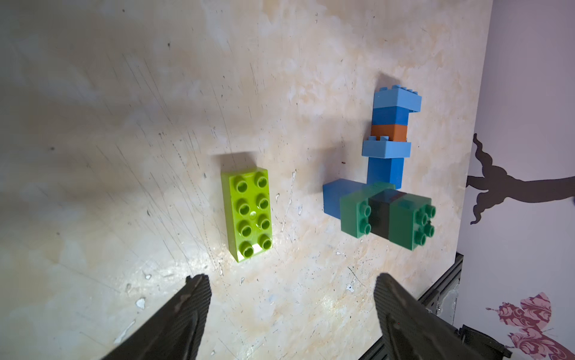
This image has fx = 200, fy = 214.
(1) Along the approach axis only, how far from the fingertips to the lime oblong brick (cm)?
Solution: about 5.7 centimeters
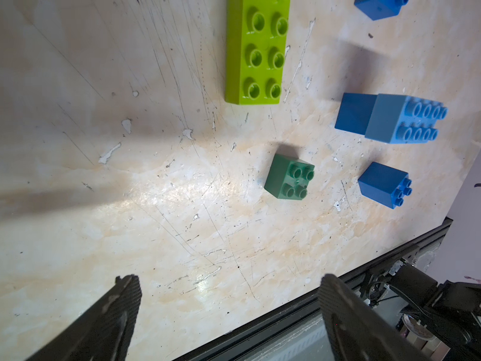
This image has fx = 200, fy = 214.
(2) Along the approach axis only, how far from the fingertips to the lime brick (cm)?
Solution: about 6.8 centimeters
